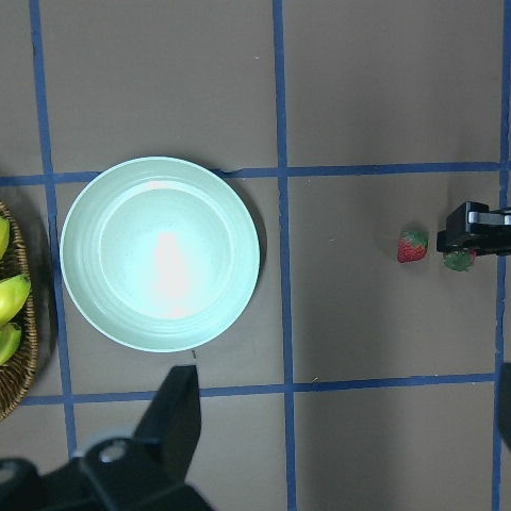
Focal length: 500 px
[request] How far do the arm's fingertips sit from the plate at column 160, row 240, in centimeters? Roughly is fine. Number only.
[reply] 39
